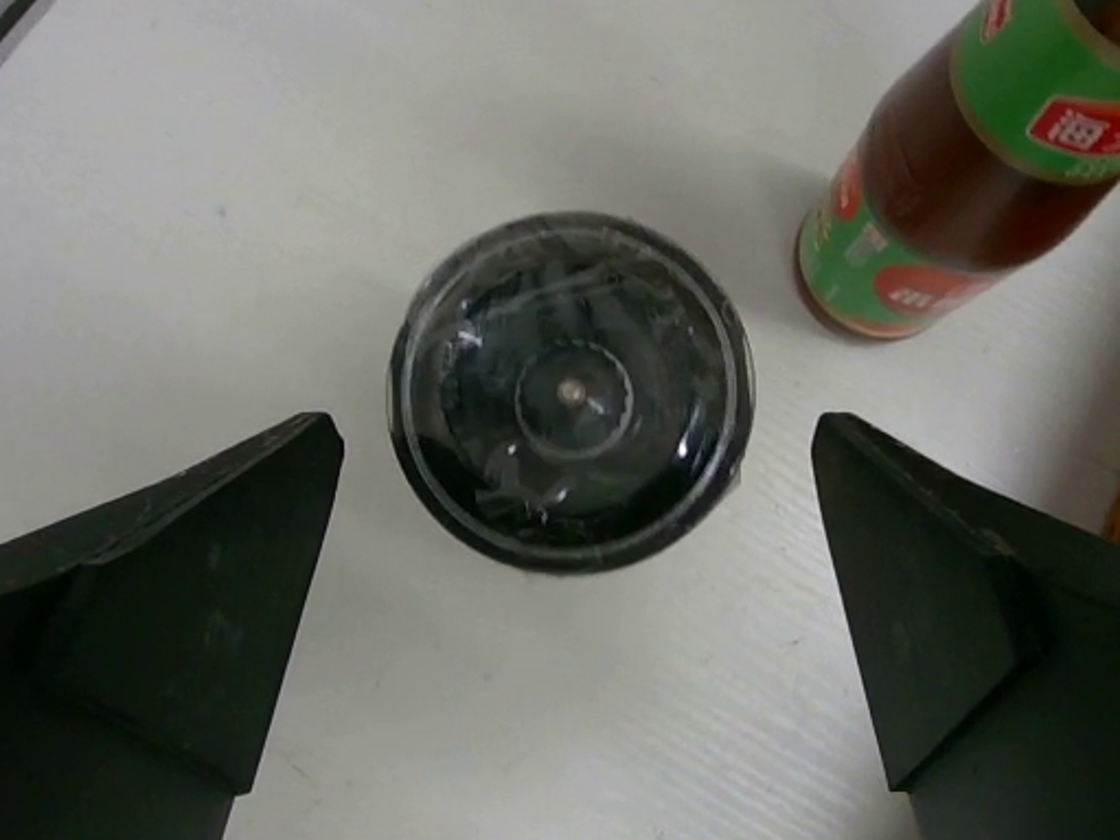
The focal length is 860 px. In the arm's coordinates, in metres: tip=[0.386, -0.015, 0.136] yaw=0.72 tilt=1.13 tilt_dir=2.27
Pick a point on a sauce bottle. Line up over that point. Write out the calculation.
Sauce bottle: pixel (1061, 80)
Where the gripper would land: (572, 434)
Gap right in the picture ≈ 0.079 m
Gap up in the picture ≈ 0.054 m
Picture right, in the arm's axes = (cos(yaw), sin(yaw)) = (cos(0.72), sin(0.72)) = (0.752, 0.659)
Picture up, in the arm's axes = (-sin(yaw), cos(yaw)) = (-0.659, 0.752)
Move = gap right × picture right + gap up × picture up = 0.079 × (0.752, 0.659) + 0.054 × (-0.659, 0.752) = (0.024, 0.093) m
Target = tip + move = (0.386, -0.015) + (0.024, 0.093) = (0.410, 0.078) m
Distance to move = √(0.024² + 0.093²) = 0.096 m
Lined up before the move (within 0.02 m)? 0.096 ≥ 0.02, so no
